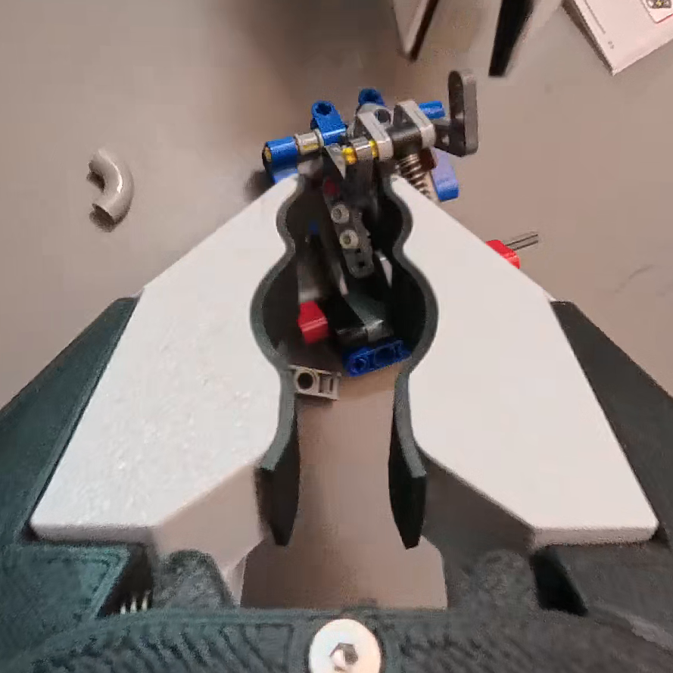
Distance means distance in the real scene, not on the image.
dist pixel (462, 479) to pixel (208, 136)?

15.0 centimeters

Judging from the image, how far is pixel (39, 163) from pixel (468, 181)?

14.1 centimeters

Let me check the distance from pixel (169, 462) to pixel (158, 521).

0.7 centimeters

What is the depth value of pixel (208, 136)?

18.6 centimeters

